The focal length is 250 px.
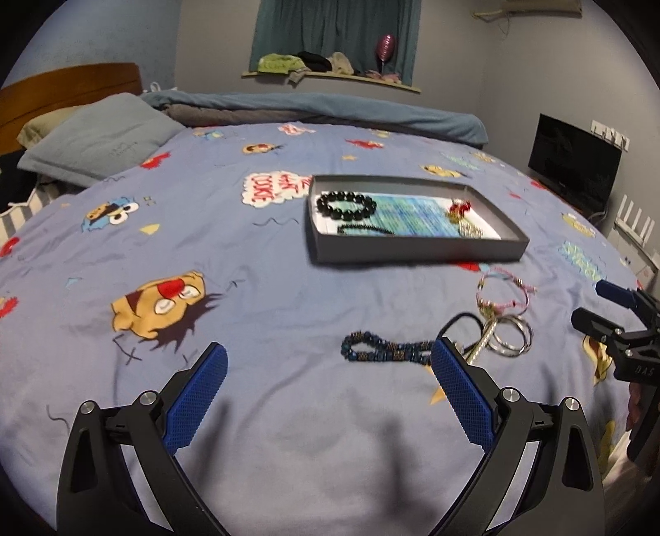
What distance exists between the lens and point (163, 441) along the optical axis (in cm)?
4.5

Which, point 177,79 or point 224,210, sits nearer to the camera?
point 224,210

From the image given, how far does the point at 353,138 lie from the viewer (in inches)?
32.34

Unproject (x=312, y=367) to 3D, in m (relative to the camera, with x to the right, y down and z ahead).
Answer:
(-0.012, 0.065, 0.166)

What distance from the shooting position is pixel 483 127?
3.422 feet

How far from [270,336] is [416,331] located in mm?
117

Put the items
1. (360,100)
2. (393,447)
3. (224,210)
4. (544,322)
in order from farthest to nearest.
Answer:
(360,100) → (224,210) → (544,322) → (393,447)

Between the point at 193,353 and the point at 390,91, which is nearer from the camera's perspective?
the point at 193,353

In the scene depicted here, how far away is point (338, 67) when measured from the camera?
1.797 m

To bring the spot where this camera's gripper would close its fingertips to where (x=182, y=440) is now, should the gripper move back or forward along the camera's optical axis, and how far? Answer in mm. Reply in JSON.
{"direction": "back", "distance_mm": 73}

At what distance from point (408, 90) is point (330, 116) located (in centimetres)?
148.4

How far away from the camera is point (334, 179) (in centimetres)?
39.5

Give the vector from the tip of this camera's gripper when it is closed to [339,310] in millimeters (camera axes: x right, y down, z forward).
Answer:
(8, -3, 83)

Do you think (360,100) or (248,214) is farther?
(360,100)

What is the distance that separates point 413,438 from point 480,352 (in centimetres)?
9.7

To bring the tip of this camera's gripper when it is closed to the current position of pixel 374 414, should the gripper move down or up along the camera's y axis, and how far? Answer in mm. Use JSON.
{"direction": "down", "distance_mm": 56}

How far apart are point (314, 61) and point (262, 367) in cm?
253.2

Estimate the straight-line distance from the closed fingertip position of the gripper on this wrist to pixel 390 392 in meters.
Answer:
0.067

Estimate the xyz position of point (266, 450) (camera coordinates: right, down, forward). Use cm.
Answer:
(-3.7, 10.3, 11.7)

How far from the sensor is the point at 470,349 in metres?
0.181

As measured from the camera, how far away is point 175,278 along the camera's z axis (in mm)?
222

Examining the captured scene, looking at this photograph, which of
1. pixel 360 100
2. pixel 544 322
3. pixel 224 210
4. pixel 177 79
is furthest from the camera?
pixel 177 79

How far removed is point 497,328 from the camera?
19.9 cm

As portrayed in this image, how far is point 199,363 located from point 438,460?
147 mm

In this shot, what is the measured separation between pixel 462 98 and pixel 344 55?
1.285 meters

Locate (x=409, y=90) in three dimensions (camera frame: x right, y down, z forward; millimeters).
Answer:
(744, -1709, 1858)

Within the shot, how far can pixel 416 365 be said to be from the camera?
0.173m
